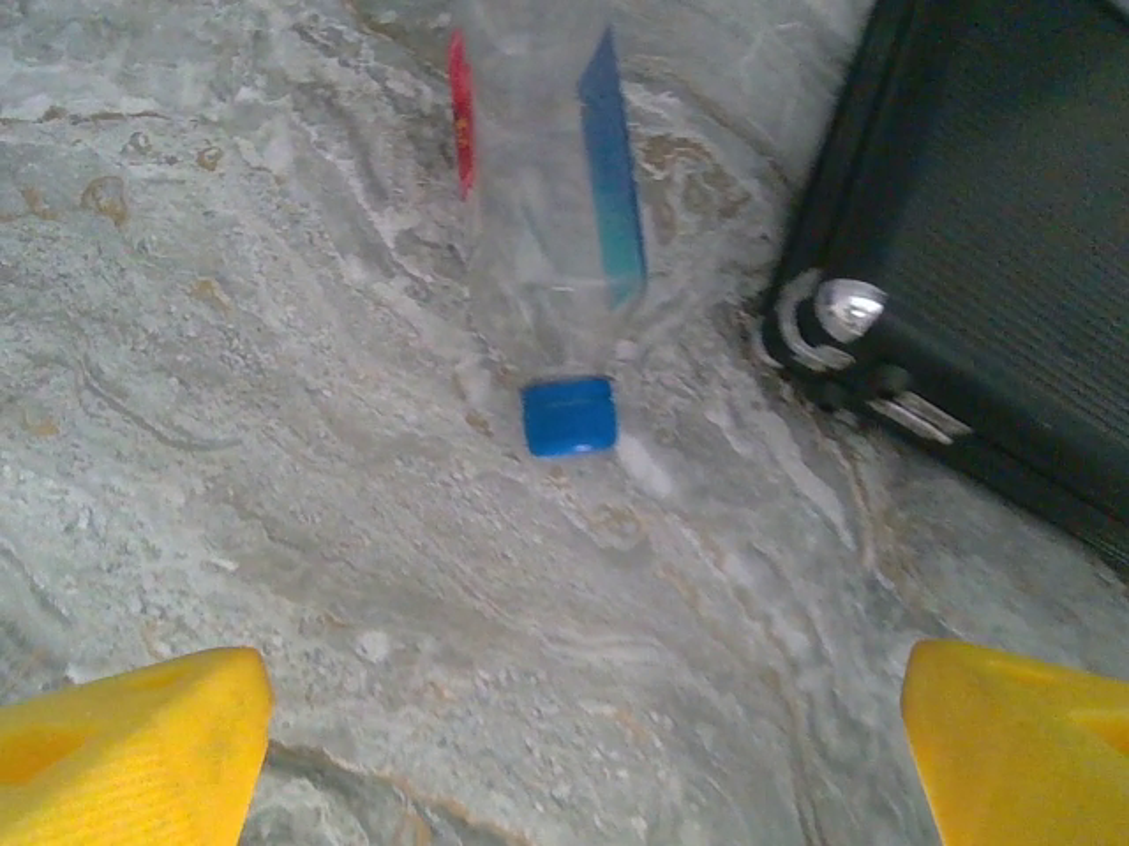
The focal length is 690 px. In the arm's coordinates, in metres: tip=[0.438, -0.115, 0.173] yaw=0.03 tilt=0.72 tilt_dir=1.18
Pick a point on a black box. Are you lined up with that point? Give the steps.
Black box: pixel (1006, 228)
Where the gripper would land if lowered vertically: (433, 611)
Gap right in the image ≈ 0.192 m
Gap up in the image ≈ 0.137 m
Image right, in the arm's axes = (cos(yaw), sin(yaw)) = (cos(0.03), sin(0.03)) = (1.000, 0.030)
Image up, in the arm's axes = (-sin(yaw), cos(yaw)) = (-0.030, 1.000)
Move = gap right · image right + gap up · image up = 0.192 · (1.000, 0.030) + 0.137 · (-0.030, 1.000) = (0.188, 0.143) m
Goal = tip + move = (0.438, -0.115) + (0.188, 0.143) = (0.626, 0.028) m
Length of the move = √(0.188² + 0.143²) = 0.236 m
Lined up (within 0.02 m)? 0.236 ≥ 0.02, so no
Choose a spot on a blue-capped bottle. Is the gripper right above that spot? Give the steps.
Blue-capped bottle: pixel (547, 228)
Where the gripper would land if lowered vertically: (433, 611)
Gap right in the image ≈ 0.036 m
Gap up in the image ≈ 0.142 m
Image right, in the arm's axes = (cos(yaw), sin(yaw)) = (cos(0.03), sin(0.03)) = (1.000, 0.030)
Image up, in the arm's axes = (-sin(yaw), cos(yaw)) = (-0.030, 1.000)
Move = gap right · image right + gap up · image up = 0.036 · (1.000, 0.030) + 0.142 · (-0.030, 1.000) = (0.032, 0.143) m
Goal = tip + move = (0.438, -0.115) + (0.032, 0.143) = (0.470, 0.028) m
Length of the move = √(0.032² + 0.143²) = 0.147 m
Lined up (within 0.02 m)? 0.147 ≥ 0.02, so no
